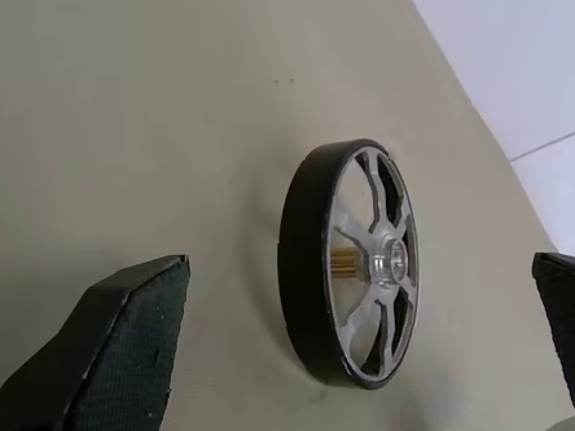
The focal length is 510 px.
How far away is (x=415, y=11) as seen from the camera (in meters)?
0.571

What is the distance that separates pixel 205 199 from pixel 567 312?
0.096 metres

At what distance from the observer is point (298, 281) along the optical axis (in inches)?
5.66

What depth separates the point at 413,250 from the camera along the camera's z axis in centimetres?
19.8

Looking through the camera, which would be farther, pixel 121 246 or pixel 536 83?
pixel 536 83

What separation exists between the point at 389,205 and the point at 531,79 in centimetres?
55.6

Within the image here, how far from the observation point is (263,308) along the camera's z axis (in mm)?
149

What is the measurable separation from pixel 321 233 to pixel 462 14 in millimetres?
546

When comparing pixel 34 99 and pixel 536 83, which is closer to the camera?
pixel 34 99

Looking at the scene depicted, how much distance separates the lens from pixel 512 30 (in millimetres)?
597

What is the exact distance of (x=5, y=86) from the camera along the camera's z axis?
10.7 centimetres

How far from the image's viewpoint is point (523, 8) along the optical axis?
0.579 meters

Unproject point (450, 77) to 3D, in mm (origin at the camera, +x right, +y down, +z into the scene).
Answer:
(194, -165, 596)

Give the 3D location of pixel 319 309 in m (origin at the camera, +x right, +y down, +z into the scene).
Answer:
(0.009, 0.027, 0.142)

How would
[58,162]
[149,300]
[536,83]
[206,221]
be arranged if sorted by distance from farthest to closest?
[536,83] → [206,221] → [58,162] → [149,300]

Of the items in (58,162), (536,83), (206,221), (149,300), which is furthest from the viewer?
(536,83)

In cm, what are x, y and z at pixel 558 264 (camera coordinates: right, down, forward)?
(5.0, 0.9, 9.0)

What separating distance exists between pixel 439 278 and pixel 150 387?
235mm

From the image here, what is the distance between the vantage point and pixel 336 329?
144 millimetres

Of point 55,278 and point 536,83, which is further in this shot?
point 536,83

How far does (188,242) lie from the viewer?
0.133 meters

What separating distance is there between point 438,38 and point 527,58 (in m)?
0.118
